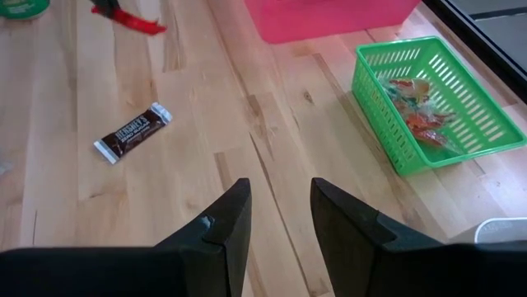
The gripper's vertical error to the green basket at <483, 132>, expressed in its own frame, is 2.7 cm down.
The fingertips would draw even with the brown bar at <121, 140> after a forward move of 16.1 cm.
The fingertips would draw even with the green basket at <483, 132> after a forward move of 16.9 cm.
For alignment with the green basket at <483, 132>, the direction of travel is right.
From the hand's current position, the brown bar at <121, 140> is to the left.
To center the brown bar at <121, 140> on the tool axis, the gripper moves 15.4 cm left and 3.4 cm down.
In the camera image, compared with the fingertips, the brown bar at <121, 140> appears higher.
